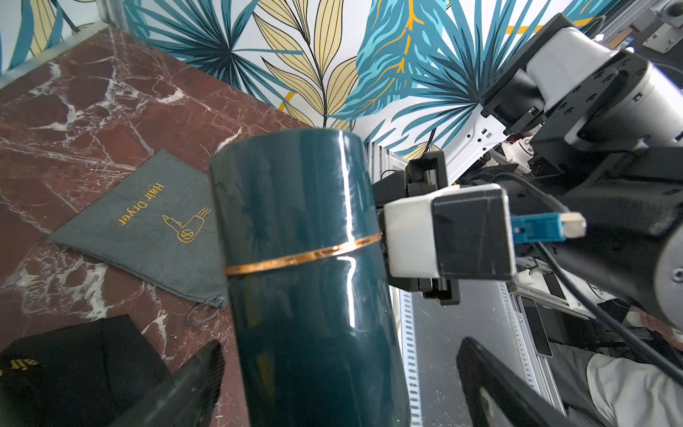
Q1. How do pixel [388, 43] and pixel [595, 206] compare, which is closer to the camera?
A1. Pixel [595, 206]

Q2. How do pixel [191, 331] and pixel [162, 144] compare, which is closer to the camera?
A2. Pixel [191, 331]

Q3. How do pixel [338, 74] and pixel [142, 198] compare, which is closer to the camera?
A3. Pixel [142, 198]

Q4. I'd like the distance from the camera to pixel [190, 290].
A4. ~14.9 inches

